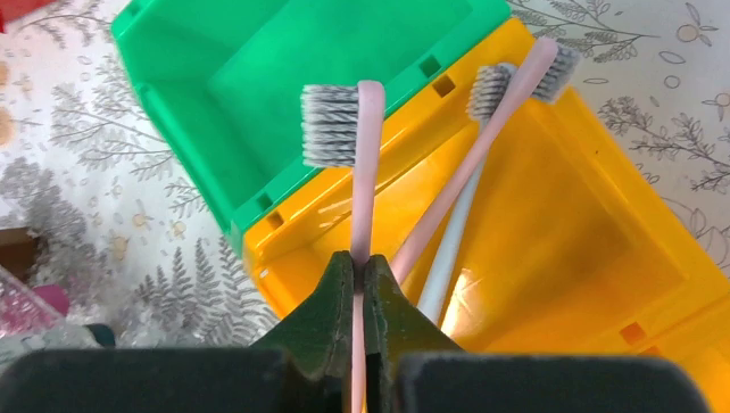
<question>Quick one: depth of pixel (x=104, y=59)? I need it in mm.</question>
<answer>Somewhere near 330 mm.</answer>
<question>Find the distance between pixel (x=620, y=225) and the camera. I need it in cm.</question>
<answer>Roughly 23.7 cm.</answer>
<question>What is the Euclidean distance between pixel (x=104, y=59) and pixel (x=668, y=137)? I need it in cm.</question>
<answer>Close to 34.2 cm.</answer>
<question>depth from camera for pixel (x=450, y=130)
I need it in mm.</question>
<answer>I'd say 240 mm.</answer>
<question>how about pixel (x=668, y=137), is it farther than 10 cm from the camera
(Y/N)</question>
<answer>Y</answer>
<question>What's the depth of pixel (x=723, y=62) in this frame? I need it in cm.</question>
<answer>It's about 22.3 cm away.</answer>
